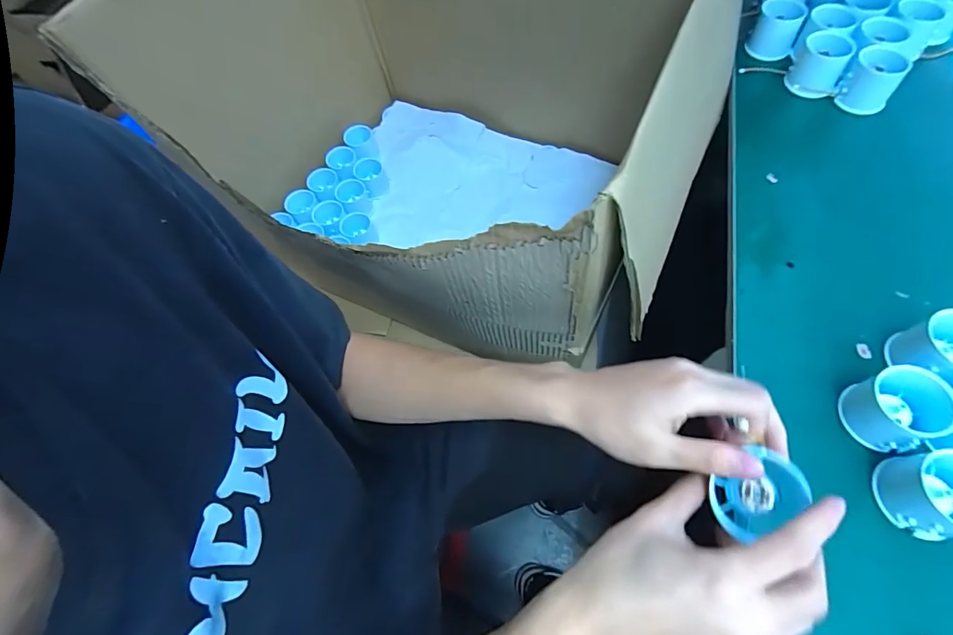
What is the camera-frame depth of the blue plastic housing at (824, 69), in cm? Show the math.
Edges: (835, 31), (802, 97)
Real size parallel to the image plane ≈ 9.0 cm
Apparent size = √((835 − 802)² + (97 − 31)²) = 74 px
Focal length ≈ 450 px
Depth = focal length × real size / apparent size = 450 × 9.0 / 74 = 54.7 cm
